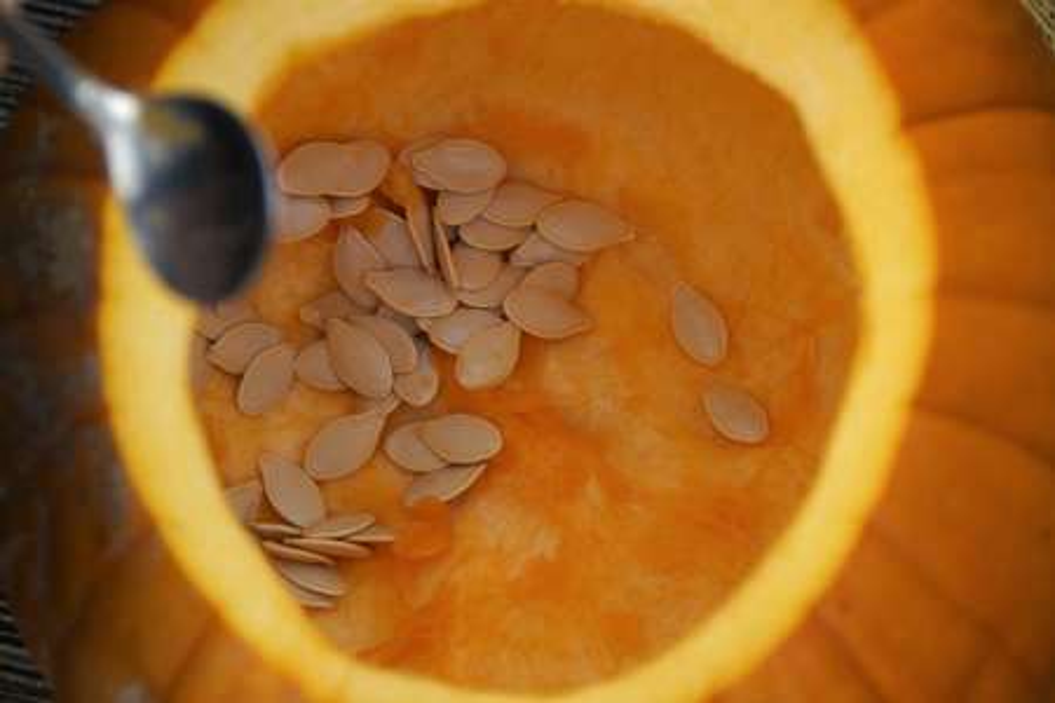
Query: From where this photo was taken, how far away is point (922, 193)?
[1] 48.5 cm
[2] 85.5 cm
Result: [1] 48.5 cm
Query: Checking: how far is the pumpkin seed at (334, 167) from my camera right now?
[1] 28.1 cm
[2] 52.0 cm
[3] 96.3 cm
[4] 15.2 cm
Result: [2] 52.0 cm
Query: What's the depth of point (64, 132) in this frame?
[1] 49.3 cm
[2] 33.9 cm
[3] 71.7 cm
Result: [1] 49.3 cm
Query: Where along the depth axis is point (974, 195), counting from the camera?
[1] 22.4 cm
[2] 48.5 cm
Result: [2] 48.5 cm
